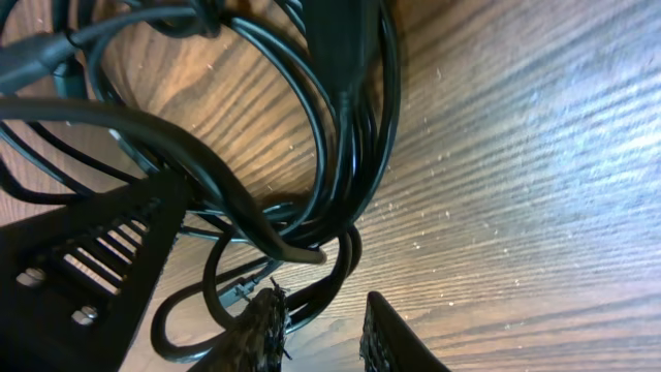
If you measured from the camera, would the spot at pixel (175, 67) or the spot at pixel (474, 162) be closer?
the spot at pixel (474, 162)
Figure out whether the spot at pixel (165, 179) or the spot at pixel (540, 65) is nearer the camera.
the spot at pixel (540, 65)
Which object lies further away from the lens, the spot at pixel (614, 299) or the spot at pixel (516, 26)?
the spot at pixel (614, 299)
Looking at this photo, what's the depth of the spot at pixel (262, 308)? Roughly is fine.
0.08 m
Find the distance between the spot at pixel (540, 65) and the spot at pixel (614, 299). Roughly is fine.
0.10 m
